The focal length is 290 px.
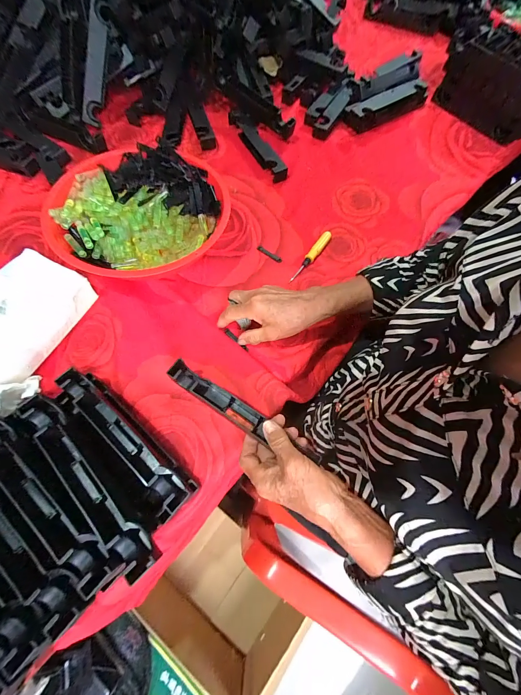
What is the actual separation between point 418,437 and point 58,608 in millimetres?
314

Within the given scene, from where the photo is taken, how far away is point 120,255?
0.416m

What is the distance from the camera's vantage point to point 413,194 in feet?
1.800

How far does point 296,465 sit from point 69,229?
0.430 m

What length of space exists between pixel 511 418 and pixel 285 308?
246mm

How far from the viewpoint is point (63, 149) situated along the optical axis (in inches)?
20.69

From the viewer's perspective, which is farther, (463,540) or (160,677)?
(160,677)

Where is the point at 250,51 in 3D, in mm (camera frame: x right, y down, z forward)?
(-21, -615, 598)

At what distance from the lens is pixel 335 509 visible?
255 mm

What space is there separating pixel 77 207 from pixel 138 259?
10.6 centimetres

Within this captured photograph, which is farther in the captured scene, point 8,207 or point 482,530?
point 8,207

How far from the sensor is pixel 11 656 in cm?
21.0

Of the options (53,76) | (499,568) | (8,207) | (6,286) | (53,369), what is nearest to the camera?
(499,568)

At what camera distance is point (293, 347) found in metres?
0.416

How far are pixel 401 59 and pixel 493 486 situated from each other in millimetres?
952

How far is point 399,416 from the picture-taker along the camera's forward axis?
0.750ft

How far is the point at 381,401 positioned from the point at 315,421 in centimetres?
18.1

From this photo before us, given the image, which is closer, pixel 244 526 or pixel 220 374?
pixel 220 374

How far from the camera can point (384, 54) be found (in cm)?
74.3

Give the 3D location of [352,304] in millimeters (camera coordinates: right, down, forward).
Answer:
(119, -55, 369)

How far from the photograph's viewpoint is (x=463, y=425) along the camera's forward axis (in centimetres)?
17.7

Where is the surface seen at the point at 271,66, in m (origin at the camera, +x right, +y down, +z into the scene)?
(0.024, -0.625, 0.638)

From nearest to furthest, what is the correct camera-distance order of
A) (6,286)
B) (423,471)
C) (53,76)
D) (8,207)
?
1. (423,471)
2. (6,286)
3. (8,207)
4. (53,76)
